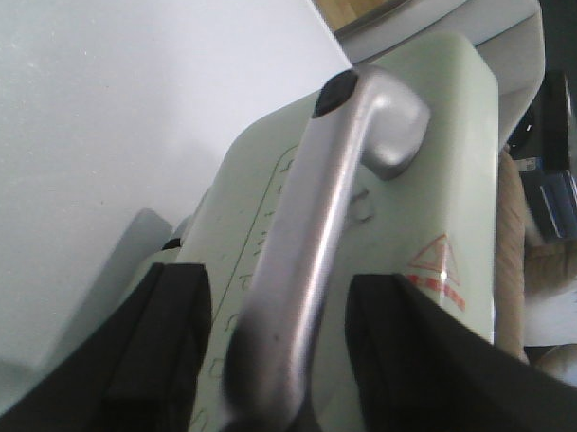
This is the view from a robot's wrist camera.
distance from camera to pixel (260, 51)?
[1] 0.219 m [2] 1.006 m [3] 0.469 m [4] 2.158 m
[3] 0.469 m
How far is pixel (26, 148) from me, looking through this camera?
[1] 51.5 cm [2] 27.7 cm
[2] 27.7 cm
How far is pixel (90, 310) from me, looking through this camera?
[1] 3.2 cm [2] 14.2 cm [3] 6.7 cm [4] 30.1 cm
[4] 30.1 cm
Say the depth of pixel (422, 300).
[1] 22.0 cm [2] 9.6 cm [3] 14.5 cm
[2] 9.6 cm
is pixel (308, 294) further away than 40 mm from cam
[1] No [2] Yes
[2] Yes
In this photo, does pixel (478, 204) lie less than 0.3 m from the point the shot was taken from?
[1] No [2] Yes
[2] Yes
